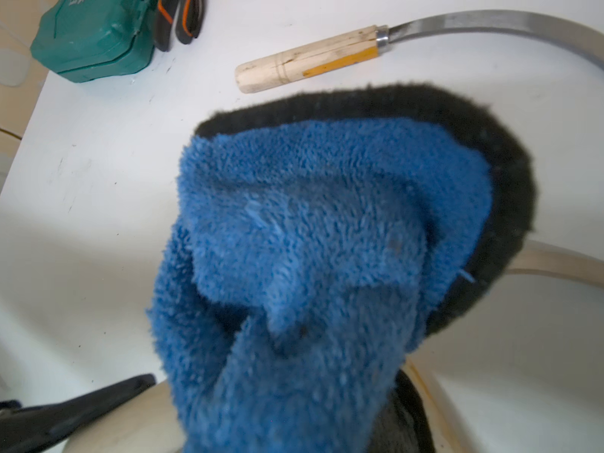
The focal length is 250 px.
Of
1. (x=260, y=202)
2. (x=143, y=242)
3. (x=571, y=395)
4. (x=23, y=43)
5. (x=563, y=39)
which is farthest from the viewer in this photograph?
(x=23, y=43)

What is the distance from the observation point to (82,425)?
10.3 centimetres

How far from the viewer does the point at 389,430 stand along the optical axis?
0.212 ft

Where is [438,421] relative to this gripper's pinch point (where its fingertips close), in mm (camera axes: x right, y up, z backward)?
(80, -54, -53)

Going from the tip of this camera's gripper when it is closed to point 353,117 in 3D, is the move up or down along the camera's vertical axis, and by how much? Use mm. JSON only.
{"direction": "up", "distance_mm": 77}

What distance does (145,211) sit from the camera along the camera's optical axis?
26.9 centimetres

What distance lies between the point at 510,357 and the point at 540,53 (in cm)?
18.2

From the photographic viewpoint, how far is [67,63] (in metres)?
0.320

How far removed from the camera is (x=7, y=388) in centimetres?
29.3

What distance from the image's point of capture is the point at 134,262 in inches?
10.22

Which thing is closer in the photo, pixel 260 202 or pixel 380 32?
pixel 260 202

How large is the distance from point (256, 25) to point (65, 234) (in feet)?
1.099

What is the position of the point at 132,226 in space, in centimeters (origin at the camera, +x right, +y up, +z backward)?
(-18.8, 0.0, -27.2)

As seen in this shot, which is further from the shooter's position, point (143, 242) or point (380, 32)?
point (143, 242)

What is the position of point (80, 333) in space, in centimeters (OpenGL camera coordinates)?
(-24.2, -10.9, -26.8)

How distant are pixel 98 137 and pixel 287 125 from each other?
388 mm

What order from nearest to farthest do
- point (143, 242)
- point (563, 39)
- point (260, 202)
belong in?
point (260, 202)
point (563, 39)
point (143, 242)

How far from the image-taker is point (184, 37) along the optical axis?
0.291 m

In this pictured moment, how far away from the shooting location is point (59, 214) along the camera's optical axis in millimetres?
326

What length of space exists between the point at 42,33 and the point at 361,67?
44.3cm

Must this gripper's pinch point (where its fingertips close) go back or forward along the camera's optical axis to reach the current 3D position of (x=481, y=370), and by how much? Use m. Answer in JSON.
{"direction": "forward", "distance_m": 0.054}

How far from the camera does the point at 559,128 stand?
0.162 metres

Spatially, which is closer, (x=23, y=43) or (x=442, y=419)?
(x=442, y=419)

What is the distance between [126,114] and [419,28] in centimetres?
34.3

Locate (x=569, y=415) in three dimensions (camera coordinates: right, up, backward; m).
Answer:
(0.134, -0.089, -0.136)

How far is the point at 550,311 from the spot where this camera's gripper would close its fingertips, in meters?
0.148

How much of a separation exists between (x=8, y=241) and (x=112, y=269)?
24.9 cm
